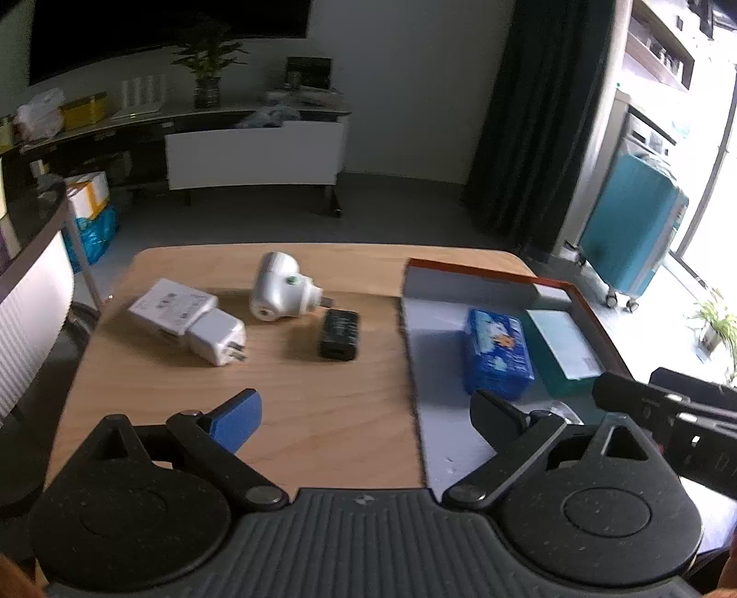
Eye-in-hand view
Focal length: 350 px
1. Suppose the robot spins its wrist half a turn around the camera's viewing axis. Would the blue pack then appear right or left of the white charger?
left
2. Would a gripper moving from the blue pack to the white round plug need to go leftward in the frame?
yes
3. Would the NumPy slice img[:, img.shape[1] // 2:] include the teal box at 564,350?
yes
